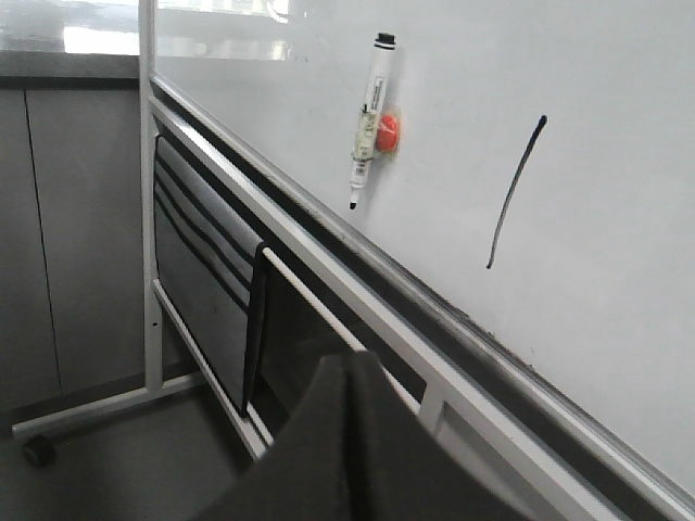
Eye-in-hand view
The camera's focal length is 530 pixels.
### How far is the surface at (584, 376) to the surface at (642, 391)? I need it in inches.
around 1.3 inches

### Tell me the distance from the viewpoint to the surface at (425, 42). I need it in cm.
around 36.9 centimetres

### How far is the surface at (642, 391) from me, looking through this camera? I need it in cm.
around 28.0 centimetres

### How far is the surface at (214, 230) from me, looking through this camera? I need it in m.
around 0.750 metres

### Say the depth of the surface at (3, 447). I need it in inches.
around 46.5 inches

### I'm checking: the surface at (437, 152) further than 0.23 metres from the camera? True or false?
true

